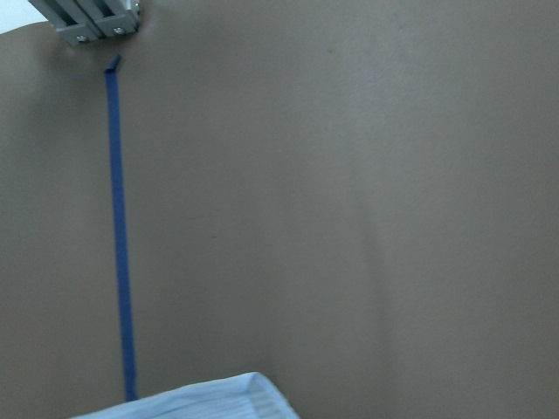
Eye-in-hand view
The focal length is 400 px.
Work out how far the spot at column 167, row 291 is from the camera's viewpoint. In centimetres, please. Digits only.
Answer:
30.8
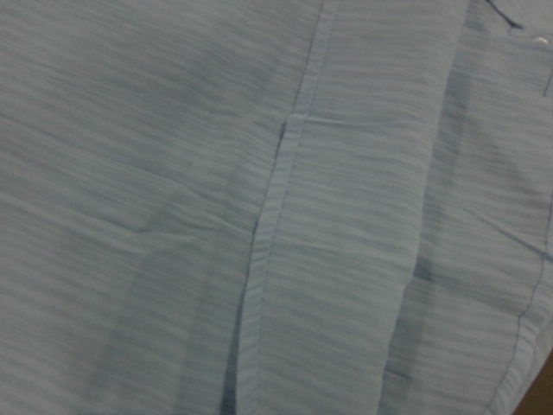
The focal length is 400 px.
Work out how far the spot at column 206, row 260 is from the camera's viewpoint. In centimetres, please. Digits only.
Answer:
16.2
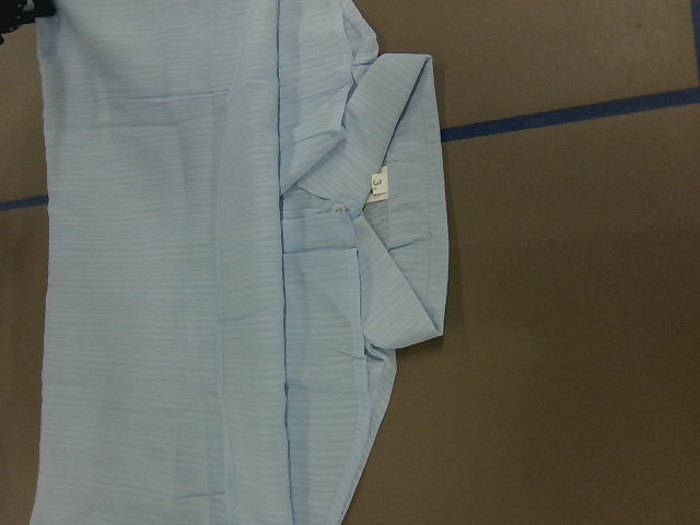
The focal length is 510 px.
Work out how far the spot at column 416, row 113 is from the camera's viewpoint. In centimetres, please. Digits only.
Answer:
36.1
